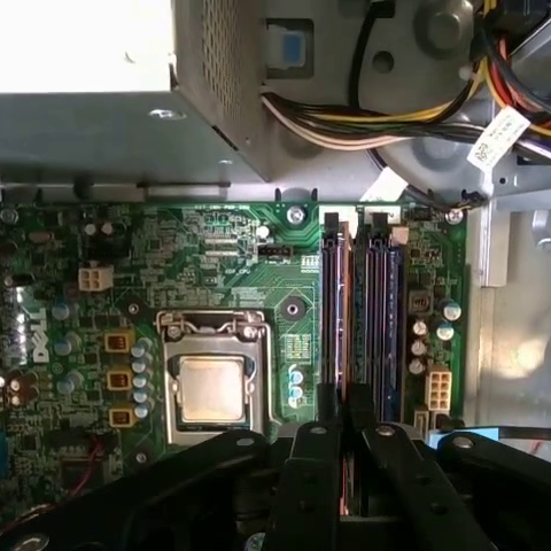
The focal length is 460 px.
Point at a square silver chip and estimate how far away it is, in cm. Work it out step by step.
Pixel: (211, 396)
Opposite edges: (178, 389), (245, 389)
Size in pixels = 245 - 178 = 67 px
True size ≈ 3.1 cm
Distance from the camera = focal length * true size / size in pixels = 460 * 3.1 / 67 = 21.3 cm
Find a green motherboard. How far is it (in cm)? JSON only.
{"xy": [142, 330], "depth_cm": 21.4}
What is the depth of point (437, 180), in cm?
21.6
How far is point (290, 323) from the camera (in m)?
0.214
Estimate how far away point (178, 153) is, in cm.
12.2
